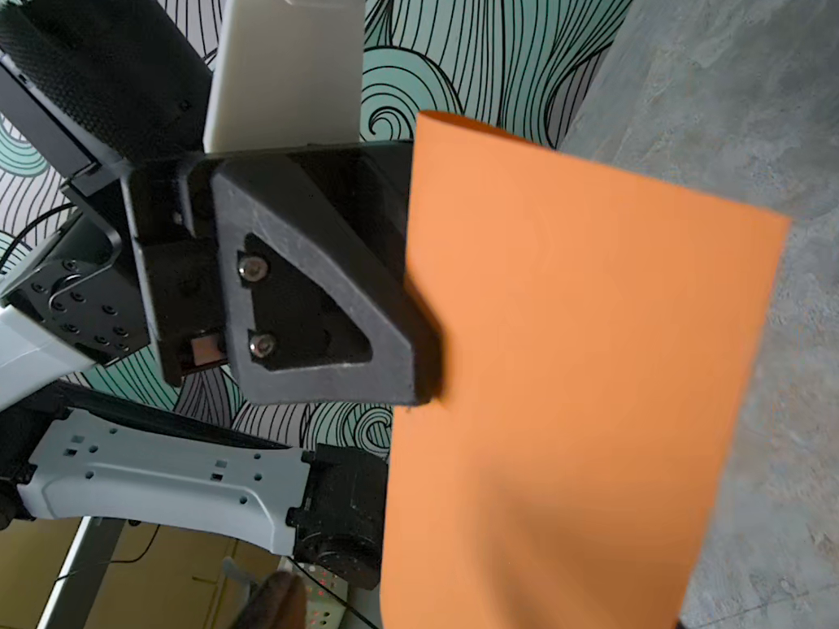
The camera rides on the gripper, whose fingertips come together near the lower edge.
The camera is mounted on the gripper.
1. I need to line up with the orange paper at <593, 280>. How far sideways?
1.8 cm right, more or less.
